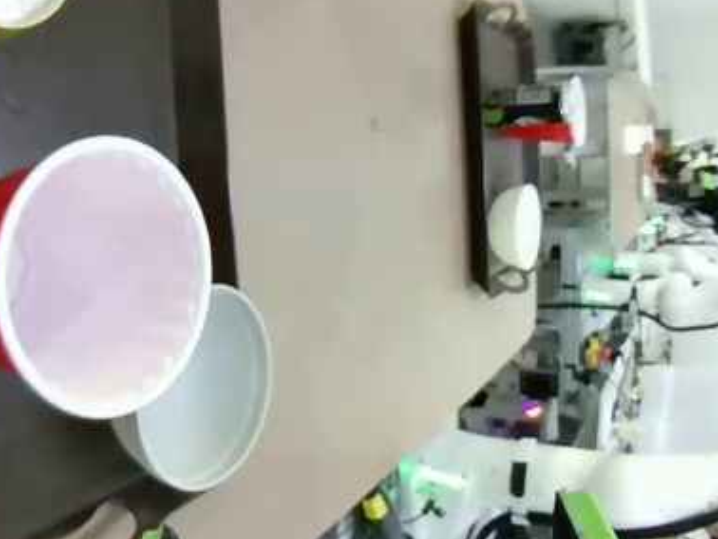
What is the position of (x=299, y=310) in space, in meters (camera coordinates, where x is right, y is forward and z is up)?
(-0.047, 0.536, -0.032)

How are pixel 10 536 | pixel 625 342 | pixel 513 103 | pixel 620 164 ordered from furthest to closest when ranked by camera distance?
1. pixel 625 342
2. pixel 620 164
3. pixel 513 103
4. pixel 10 536

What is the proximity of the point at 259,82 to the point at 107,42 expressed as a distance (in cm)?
14.4

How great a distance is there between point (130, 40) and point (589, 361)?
220.9cm

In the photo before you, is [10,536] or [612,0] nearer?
[10,536]

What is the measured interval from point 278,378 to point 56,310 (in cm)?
24.4

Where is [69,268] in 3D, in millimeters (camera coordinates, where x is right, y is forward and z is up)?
(-129, 289, 0)

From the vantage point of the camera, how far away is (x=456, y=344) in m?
0.852

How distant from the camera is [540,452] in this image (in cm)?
101.8

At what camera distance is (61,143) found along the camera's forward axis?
0.325 metres

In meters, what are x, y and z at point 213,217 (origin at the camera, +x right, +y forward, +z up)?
(-0.088, 0.411, 0.032)

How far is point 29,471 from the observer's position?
0.314 meters

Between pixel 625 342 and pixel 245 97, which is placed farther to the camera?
pixel 625 342

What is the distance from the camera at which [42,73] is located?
12.25 inches

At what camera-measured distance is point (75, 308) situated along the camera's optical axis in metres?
0.285

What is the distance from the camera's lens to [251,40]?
462 mm

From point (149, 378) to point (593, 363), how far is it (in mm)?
2266

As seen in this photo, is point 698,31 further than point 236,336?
Yes

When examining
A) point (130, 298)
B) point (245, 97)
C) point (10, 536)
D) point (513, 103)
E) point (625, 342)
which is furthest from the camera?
point (625, 342)

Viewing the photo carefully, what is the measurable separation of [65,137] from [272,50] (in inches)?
8.02

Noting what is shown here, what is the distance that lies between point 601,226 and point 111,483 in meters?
2.383

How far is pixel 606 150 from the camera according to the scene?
2.144 m

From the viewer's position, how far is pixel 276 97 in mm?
493
